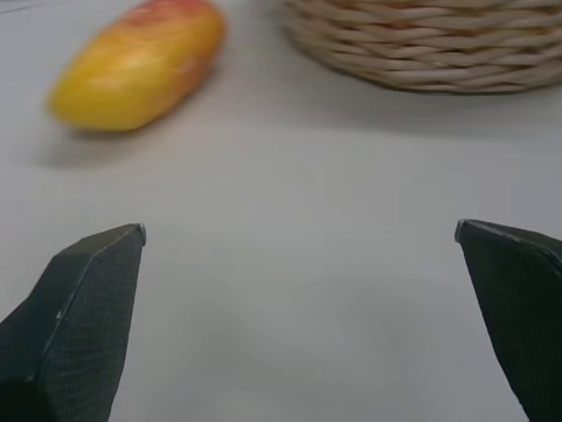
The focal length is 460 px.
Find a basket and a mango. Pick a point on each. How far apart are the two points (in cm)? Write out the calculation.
Basket: pixel (457, 7), depth ≈ 20.8 cm
Mango: pixel (151, 56), depth ≈ 22.3 cm
Difference in the image plane ≈ 14.3 cm
Depth difference = 22.3 - 20.8 = 1.5 cm
Distance = sqrt(difference in the image plane^2 + depth difference^2) = sqrt(14.3^2 + 1.5^2) = 14.4 cm
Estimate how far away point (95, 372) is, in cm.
7.1
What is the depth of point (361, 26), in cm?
23.9
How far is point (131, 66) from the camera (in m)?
0.218
